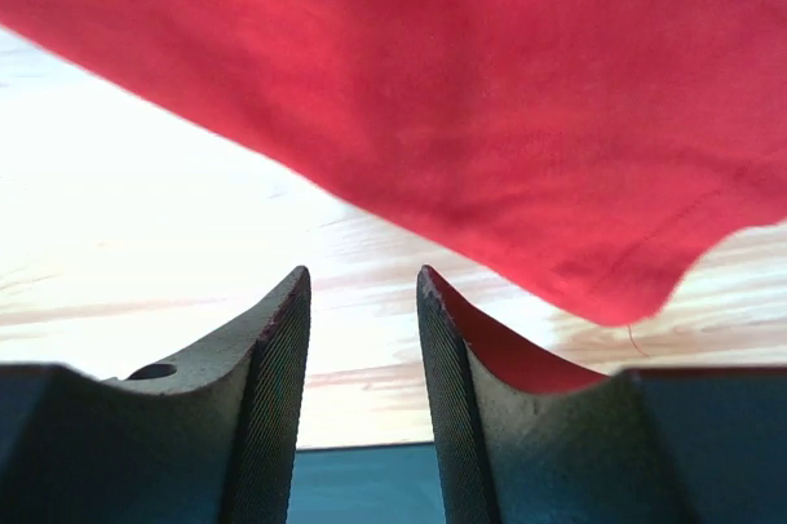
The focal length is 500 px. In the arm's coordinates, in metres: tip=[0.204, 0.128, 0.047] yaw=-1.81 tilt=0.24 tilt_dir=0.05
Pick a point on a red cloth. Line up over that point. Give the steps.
Red cloth: pixel (544, 85)
Spot straight below the gripper: (371, 220)
Offset right in the image ≈ 0.048 m
Offset up in the image ≈ 0.051 m
Image right, in the arm's axes = (cos(yaw), sin(yaw)) = (cos(-1.81), sin(-1.81)) = (-0.237, -0.972)
Image up, in the arm's axes = (-sin(yaw), cos(yaw)) = (0.972, -0.237)
Move = offset right × image right + offset up × image up = 0.048 × (-0.237, -0.972) + 0.051 × (0.972, -0.237) = (0.038, -0.059) m
New position = tip + move = (0.204, 0.128) + (0.038, -0.059) = (0.242, 0.069) m
Length of the move = √(0.038² + (-0.059)²) = 0.070 m
Lined up before moving (within 0.02 m)? 0.070 ≥ 0.02, so no
